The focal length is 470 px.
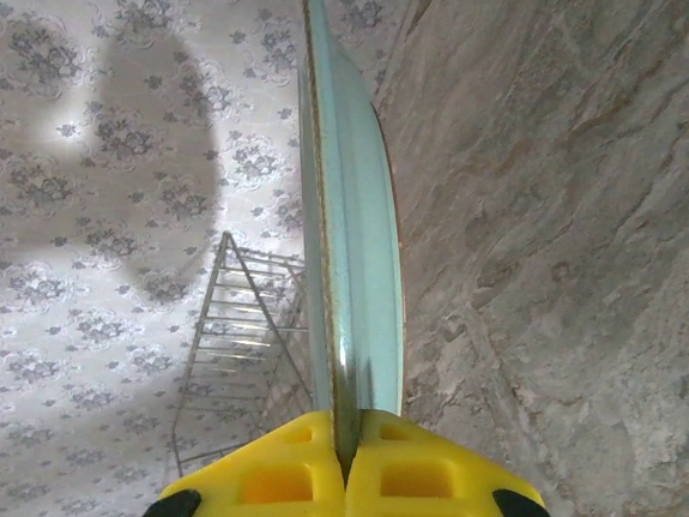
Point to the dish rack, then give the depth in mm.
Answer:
[243,343], 645 mm

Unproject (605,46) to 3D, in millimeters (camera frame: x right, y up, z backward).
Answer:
(159, 129, -283)

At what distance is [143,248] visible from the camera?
1.658 feet

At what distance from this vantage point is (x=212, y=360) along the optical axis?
63.8 centimetres

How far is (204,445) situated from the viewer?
733 millimetres

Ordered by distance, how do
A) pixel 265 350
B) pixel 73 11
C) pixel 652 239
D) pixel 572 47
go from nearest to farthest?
pixel 652 239 → pixel 572 47 → pixel 73 11 → pixel 265 350

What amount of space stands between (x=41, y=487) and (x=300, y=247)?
49.4 centimetres

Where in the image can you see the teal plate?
(360, 212)

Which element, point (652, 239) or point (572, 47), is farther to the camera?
point (572, 47)

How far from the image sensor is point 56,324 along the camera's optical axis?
512 millimetres

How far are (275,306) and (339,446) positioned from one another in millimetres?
563

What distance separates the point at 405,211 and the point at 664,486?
0.276 metres

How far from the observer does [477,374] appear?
13.95 inches

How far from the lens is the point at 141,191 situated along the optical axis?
47.0cm

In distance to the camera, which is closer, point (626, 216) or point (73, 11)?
point (626, 216)

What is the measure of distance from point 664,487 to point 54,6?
1.703ft

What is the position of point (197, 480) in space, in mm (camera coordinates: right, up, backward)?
(-21, -32, -66)

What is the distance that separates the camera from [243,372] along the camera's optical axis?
0.677 metres

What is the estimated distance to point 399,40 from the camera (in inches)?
18.38
